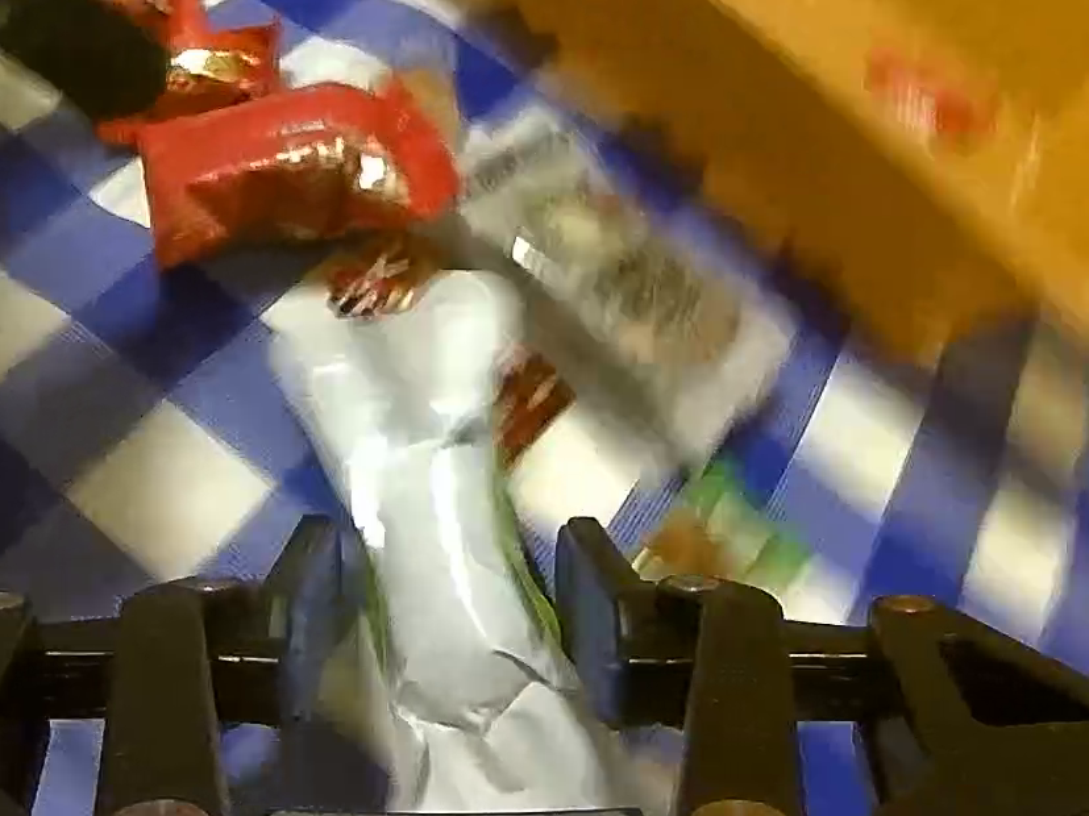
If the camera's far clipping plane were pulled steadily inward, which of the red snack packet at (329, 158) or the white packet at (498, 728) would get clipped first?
The red snack packet.

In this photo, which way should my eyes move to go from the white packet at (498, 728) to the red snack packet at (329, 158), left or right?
Left.

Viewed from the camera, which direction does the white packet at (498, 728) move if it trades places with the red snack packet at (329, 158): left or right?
Left.

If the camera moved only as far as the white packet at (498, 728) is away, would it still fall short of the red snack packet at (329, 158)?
Yes.

